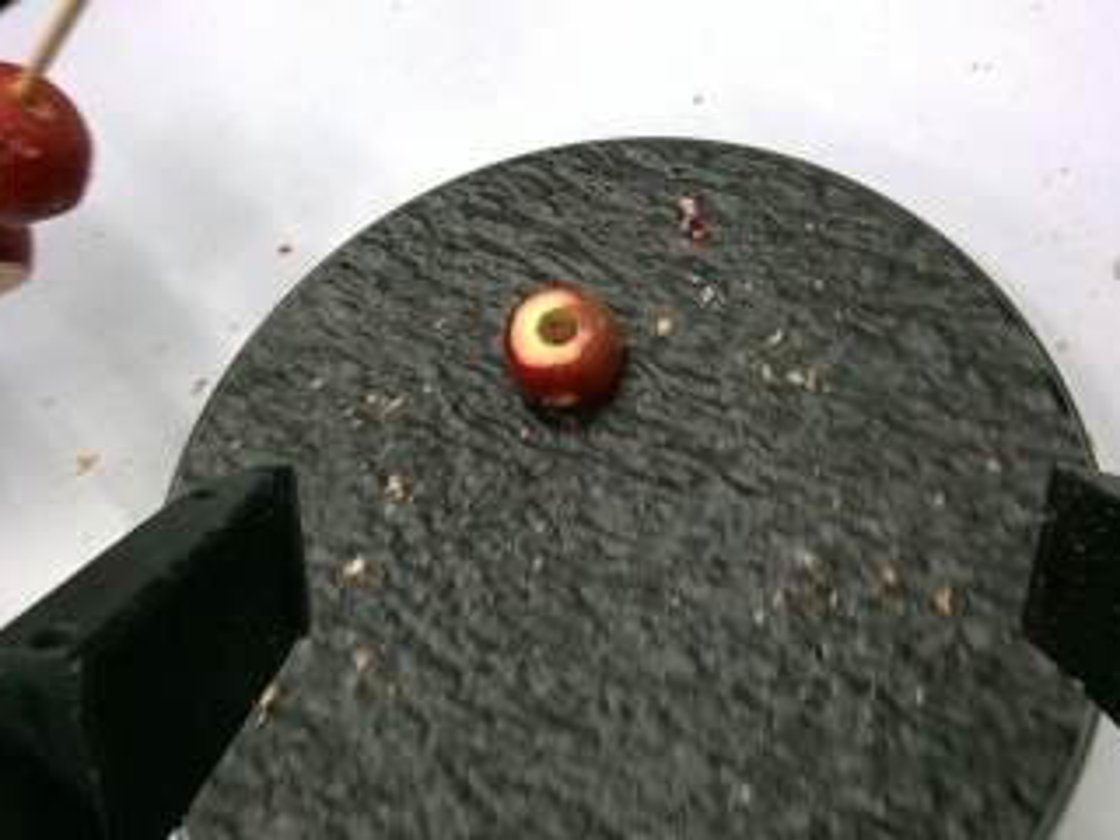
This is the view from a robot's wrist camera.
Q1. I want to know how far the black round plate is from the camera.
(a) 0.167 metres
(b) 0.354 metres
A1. (a)

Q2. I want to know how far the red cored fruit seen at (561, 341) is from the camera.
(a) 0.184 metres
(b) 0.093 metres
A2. (a)

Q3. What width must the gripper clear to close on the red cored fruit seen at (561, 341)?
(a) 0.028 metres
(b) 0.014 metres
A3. (a)

